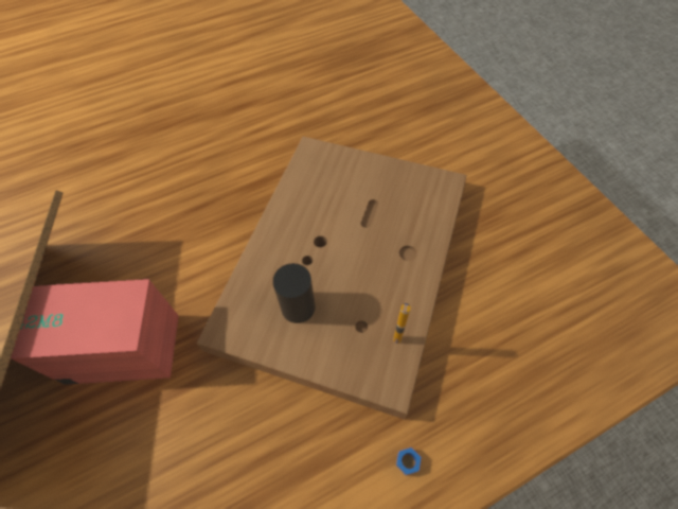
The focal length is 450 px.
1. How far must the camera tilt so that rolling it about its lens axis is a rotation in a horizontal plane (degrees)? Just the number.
31
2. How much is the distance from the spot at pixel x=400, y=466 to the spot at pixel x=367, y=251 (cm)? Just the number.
14.0
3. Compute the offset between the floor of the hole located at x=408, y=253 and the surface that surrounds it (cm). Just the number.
0.3
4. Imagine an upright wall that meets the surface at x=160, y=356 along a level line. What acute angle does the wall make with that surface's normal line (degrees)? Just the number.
90
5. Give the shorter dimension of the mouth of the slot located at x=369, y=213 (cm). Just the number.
0.8
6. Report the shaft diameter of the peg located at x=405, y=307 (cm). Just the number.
0.5
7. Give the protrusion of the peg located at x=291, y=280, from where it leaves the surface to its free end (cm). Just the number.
4.0
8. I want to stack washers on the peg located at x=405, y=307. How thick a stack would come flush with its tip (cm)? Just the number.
5.0
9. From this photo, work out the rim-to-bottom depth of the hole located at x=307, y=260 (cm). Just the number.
1.0
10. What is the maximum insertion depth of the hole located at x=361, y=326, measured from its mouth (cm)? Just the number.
0.4
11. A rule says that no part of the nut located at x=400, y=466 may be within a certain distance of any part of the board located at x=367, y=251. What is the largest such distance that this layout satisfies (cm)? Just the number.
1.7
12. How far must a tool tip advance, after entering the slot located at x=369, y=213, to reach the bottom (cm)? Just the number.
0.4
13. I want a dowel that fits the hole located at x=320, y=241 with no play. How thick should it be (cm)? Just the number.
1.0
